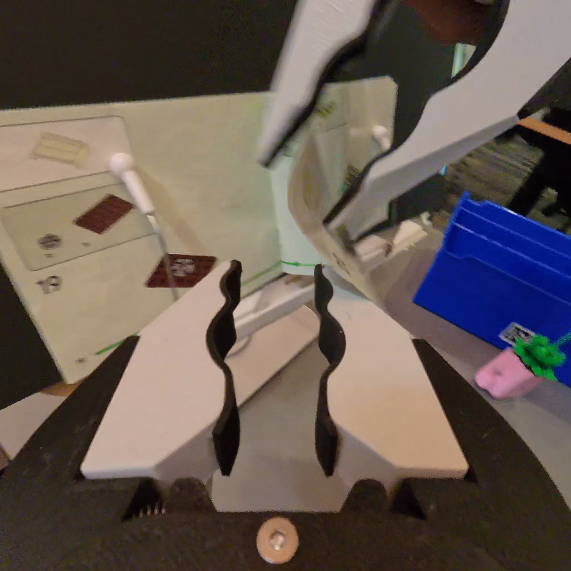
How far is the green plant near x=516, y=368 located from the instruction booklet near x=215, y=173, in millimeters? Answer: about 362 mm
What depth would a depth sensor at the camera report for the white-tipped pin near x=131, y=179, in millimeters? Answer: about 141 mm
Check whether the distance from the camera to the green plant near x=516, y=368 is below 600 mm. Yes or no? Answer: yes
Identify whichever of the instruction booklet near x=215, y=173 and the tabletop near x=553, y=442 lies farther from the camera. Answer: the tabletop
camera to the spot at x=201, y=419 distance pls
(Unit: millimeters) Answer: about 70 mm
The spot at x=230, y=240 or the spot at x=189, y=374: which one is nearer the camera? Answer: the spot at x=189, y=374
